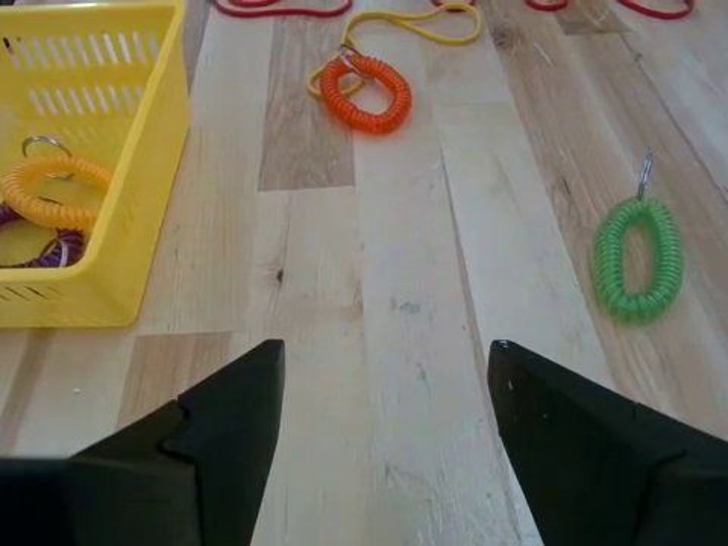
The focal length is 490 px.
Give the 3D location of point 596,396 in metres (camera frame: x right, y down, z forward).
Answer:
(0.036, 0.019, 0.077)

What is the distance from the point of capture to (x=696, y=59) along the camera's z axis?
0.932 feet

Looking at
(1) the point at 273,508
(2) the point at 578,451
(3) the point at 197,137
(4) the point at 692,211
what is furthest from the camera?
(3) the point at 197,137

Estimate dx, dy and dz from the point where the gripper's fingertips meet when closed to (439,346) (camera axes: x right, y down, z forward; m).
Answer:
(0.023, 0.009, 0.077)

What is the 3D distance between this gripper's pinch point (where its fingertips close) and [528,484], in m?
0.037

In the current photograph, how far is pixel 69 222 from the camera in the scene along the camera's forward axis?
0.199 metres

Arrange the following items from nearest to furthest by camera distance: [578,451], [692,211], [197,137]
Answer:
[578,451]
[692,211]
[197,137]

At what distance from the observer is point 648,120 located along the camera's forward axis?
256mm

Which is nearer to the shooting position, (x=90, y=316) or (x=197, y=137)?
(x=90, y=316)

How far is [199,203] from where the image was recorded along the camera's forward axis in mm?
227

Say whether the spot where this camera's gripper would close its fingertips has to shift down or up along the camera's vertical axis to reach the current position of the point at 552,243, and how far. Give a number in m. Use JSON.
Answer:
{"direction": "up", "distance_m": 0.031}

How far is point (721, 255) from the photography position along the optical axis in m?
0.210

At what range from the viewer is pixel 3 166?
232 mm

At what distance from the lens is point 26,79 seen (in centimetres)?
23.8

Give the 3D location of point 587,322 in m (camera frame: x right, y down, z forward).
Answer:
(0.085, 0.019, 0.192)

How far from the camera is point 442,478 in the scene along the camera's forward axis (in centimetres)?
16.0

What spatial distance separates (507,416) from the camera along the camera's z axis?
9.7 centimetres

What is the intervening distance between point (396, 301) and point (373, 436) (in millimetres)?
54

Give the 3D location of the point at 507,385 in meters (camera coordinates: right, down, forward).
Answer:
(0.028, 0.022, 0.097)

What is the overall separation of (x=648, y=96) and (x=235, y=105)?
0.725 ft

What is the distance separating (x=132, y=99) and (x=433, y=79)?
0.161 m

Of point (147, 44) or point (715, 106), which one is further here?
point (715, 106)

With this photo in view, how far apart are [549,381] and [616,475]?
2.0 centimetres

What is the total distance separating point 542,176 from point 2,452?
24.6 cm

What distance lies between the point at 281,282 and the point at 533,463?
135mm

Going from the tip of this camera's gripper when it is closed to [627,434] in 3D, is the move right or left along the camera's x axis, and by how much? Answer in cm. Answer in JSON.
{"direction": "right", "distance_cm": 2.9}

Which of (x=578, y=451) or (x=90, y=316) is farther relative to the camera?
(x=90, y=316)
